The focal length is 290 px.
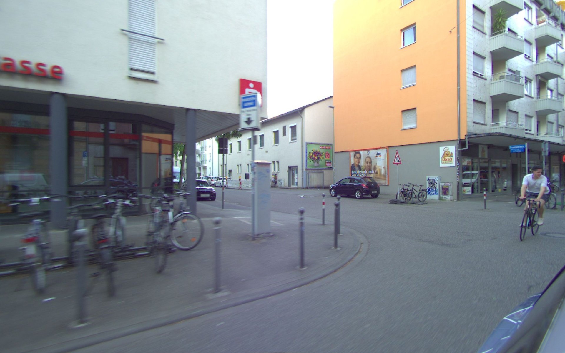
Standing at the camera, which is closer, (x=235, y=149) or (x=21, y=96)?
(x=21, y=96)

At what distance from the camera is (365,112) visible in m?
23.1

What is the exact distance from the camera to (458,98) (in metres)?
17.2

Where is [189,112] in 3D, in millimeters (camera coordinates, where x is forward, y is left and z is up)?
(8639, 2624, 1732)

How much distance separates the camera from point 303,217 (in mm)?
10376

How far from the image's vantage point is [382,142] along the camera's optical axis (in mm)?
21656

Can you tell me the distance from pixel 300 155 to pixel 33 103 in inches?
1025

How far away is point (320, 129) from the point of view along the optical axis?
32635 mm

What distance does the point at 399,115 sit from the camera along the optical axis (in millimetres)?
20483

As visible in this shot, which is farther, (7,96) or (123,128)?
(123,128)

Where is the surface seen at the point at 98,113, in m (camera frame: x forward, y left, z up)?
(8.83, 5.46, 1.74)

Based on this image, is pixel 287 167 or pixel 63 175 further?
pixel 287 167

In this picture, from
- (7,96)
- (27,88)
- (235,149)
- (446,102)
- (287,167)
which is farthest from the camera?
(235,149)

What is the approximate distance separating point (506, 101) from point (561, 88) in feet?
36.2

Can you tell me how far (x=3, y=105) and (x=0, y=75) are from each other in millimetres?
1743

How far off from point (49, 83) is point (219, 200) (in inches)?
511

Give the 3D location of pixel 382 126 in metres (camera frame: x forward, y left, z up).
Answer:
(21.68, -7.71, 3.31)

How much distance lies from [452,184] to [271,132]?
24.5m

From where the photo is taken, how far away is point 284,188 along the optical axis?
33.1m

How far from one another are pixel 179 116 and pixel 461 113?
15.8m

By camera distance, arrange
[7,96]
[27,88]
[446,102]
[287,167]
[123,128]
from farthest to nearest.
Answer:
[287,167], [446,102], [123,128], [7,96], [27,88]

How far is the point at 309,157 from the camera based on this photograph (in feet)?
104

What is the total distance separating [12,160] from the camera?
26.3 feet
